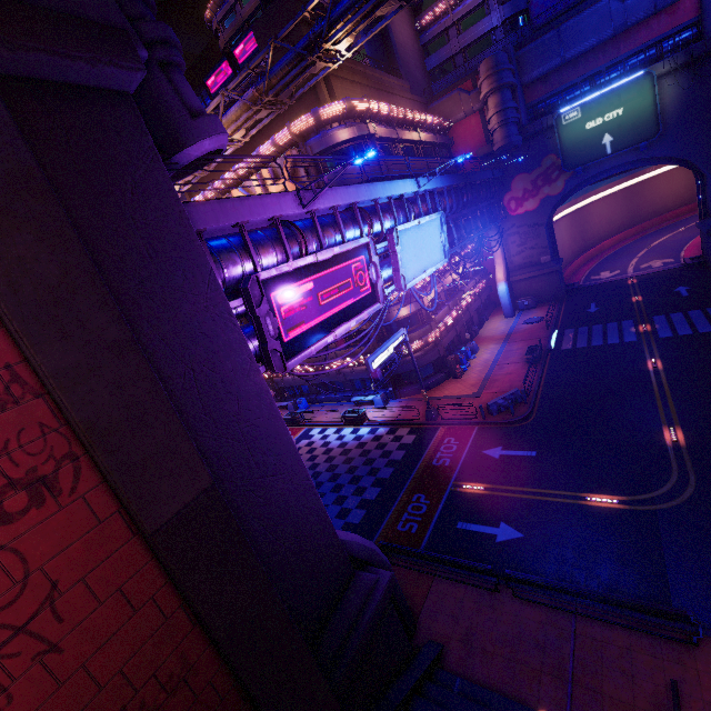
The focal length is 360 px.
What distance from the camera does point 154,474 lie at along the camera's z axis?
5566mm

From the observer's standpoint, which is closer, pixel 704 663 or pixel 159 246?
pixel 159 246

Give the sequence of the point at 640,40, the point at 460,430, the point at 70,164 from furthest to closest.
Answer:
the point at 640,40 → the point at 460,430 → the point at 70,164

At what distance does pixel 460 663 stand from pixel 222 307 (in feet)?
43.4

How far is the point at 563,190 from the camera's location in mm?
37094

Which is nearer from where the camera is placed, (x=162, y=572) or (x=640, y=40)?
(x=162, y=572)

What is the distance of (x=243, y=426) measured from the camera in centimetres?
827

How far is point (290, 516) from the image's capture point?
29.5 ft

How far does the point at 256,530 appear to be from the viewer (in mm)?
8164

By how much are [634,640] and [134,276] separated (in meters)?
16.3

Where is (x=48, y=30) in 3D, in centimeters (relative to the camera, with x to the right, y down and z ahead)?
(-516, -546, 598)

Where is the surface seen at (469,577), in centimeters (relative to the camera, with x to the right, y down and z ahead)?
(451, 877, 1407)

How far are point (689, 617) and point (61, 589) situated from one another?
1443cm

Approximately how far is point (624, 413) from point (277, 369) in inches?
780

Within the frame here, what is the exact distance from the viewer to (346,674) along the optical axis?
28.9ft

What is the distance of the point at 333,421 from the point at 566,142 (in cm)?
3527

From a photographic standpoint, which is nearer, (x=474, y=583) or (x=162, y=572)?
(x=162, y=572)

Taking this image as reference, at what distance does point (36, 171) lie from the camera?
16.0 feet

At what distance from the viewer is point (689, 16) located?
29.6 meters

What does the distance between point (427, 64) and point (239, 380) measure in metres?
55.9

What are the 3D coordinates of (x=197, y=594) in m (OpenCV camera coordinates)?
(-2.60, 3.93, 5.84)

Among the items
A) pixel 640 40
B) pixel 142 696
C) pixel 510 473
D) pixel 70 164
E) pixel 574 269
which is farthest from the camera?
pixel 574 269

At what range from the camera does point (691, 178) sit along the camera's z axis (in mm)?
57406
